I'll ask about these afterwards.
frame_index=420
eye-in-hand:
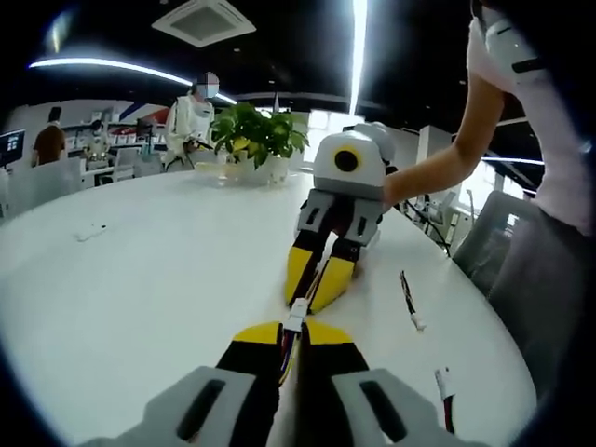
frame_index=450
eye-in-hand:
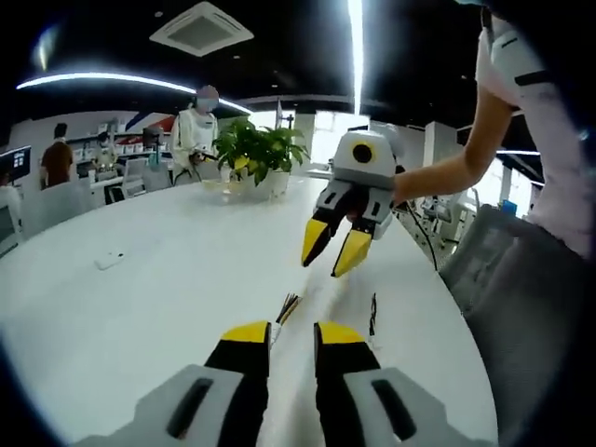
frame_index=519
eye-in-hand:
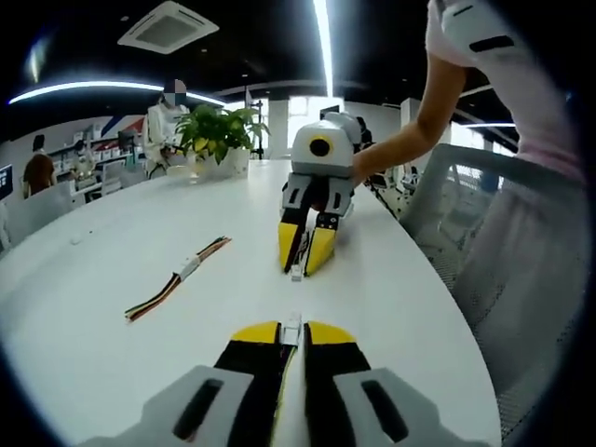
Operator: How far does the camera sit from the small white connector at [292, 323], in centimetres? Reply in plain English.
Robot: From where the picture was taken, the small white connector at [292, 323] is about 12.0 cm away.
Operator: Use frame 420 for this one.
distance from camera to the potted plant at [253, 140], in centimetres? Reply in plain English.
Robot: The picture puts the potted plant at [253, 140] at a depth of 58.7 cm.
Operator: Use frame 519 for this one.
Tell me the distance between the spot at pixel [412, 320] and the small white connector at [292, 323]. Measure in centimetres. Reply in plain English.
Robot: The small white connector at [292, 323] lies at a distance from the spot at pixel [412, 320] of about 9.6 cm.
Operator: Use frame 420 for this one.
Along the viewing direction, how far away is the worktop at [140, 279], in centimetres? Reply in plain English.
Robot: The scene depth at the worktop at [140, 279] is 13.9 cm.
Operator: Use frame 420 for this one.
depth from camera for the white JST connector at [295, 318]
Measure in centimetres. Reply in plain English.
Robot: The z-distance from the camera to the white JST connector at [295, 318] is 12.7 cm.
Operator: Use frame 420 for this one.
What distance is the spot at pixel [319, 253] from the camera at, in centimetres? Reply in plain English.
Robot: Measured from the camera, the spot at pixel [319, 253] is 18.5 cm away.
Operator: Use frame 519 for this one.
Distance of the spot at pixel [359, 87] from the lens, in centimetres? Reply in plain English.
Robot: From where the picture was taken, the spot at pixel [359, 87] is about 369.2 cm away.
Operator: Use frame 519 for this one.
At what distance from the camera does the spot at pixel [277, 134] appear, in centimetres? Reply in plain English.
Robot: The distance from the camera to the spot at pixel [277, 134] is 499.0 cm.
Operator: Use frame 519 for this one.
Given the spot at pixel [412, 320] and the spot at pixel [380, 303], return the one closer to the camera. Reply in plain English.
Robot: Depth-wise, of the spot at pixel [412, 320] and the spot at pixel [380, 303], the nearer is the spot at pixel [412, 320].
